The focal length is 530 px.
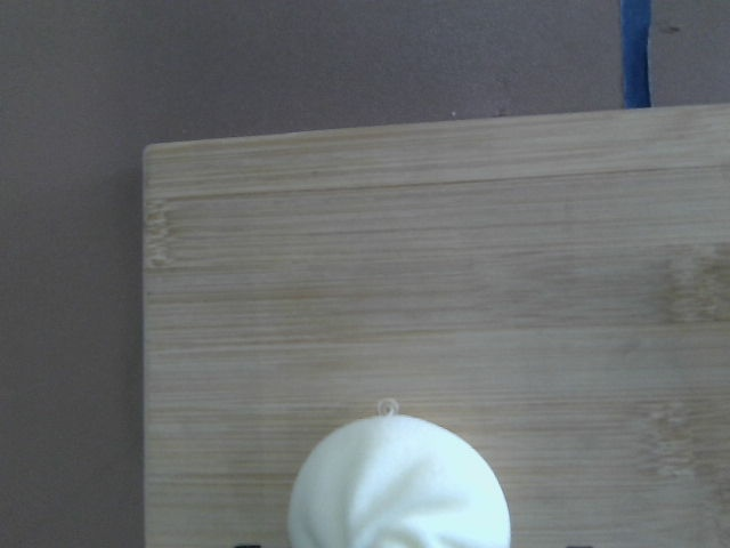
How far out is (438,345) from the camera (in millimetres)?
160

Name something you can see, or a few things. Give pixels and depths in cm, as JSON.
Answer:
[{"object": "bun", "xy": [398, 485], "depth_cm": 12.9}]

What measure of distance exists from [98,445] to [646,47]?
0.232m

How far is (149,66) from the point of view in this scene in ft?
0.631

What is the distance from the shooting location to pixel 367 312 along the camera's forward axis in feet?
0.533

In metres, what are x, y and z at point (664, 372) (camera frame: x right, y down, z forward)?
(0.087, 0.029, 0.153)

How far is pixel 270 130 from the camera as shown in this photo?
0.612ft

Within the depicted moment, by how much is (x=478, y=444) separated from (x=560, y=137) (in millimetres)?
96

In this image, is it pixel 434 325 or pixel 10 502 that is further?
pixel 10 502

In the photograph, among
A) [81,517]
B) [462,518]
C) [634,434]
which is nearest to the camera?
[462,518]

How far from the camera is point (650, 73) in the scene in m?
0.175

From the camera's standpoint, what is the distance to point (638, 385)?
15.4 centimetres

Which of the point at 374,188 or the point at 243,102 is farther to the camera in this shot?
the point at 243,102

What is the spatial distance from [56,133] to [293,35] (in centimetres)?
9.5

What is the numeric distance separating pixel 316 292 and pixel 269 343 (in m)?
0.021

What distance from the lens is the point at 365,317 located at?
0.163m

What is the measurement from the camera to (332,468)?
13.5 centimetres

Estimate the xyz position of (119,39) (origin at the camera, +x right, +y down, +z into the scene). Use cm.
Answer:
(-9.1, -8.6, 19.4)
